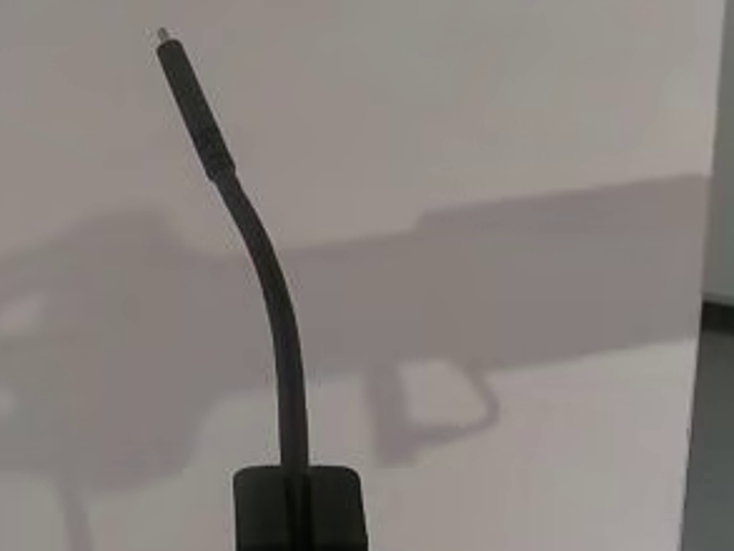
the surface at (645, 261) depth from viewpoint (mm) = 335
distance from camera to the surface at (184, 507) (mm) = 266
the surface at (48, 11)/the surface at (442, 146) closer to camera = surface at (442, 146)
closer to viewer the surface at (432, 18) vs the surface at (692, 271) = surface at (692, 271)
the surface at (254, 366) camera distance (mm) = 299
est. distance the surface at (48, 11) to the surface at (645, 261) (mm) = 271
